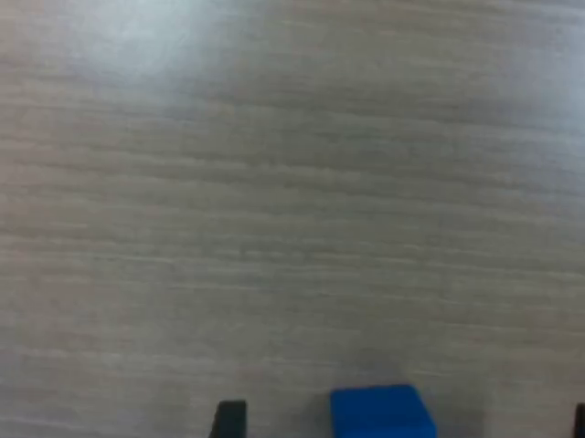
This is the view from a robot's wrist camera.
In this picture, how far from the camera is the surface at x=61, y=134?
a. 16.5 centimetres
b. 23.1 centimetres

a. 16.5 centimetres

Estimate how far from the lens the surface at x=124, y=135 is.
a. 30.1 centimetres
b. 55.1 centimetres
c. 16.5 centimetres

c. 16.5 centimetres

Distance of the surface at x=301, y=224 from the lens?
a. 34.6 centimetres
b. 16.9 centimetres

b. 16.9 centimetres

Tell me the distance from the camera to the surface at x=71, y=246.
a. 34.8 centimetres
b. 8.0 centimetres
c. 72.5 centimetres
d. 16.7 centimetres

d. 16.7 centimetres

